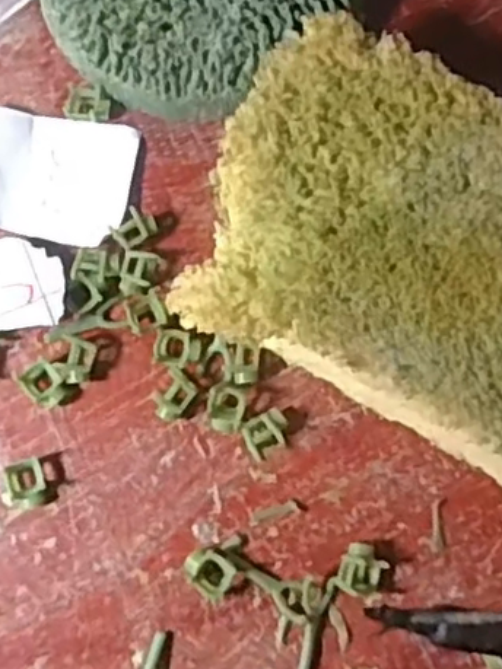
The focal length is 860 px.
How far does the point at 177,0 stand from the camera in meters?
0.250

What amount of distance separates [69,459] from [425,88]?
14.7 centimetres

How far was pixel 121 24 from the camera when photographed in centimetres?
25.1

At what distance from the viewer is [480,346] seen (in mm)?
216

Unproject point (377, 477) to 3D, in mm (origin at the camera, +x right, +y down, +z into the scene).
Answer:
(37, 40, 256)

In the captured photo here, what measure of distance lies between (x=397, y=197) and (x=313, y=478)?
8.7 cm

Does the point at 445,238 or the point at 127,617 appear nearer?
the point at 445,238

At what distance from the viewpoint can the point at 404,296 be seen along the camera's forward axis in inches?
8.58

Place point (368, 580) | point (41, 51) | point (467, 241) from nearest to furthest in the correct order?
1. point (467, 241)
2. point (368, 580)
3. point (41, 51)

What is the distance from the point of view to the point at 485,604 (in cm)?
25.0

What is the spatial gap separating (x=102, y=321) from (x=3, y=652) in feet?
0.307

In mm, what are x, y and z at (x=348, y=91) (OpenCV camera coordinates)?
(27, -68, 231)

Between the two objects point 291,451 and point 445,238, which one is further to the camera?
point 291,451

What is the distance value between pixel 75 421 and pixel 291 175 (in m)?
0.097

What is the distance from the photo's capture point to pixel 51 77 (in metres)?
0.275

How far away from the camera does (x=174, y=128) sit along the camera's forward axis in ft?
0.889

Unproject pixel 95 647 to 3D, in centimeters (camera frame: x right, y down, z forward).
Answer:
(-4.2, 8.5, 25.4)

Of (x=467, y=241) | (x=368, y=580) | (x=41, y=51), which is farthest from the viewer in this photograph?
(x=41, y=51)

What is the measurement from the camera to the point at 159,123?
0.272 m

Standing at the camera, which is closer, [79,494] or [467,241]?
[467,241]

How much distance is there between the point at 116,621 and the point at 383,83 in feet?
0.547

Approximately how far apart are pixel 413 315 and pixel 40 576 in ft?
0.423

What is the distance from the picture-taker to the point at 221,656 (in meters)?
0.252
